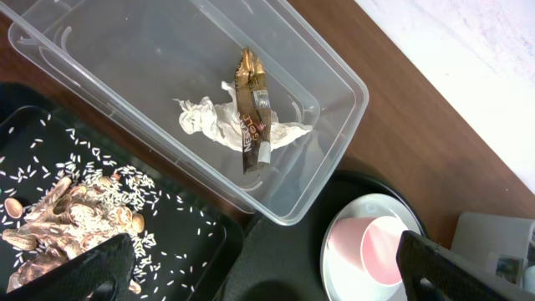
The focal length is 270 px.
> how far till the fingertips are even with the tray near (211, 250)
16.2 cm.
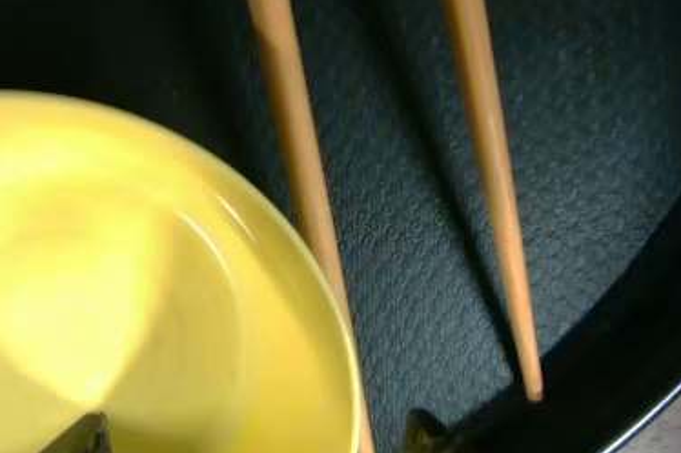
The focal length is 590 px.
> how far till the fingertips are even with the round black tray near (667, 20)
9.2 cm.
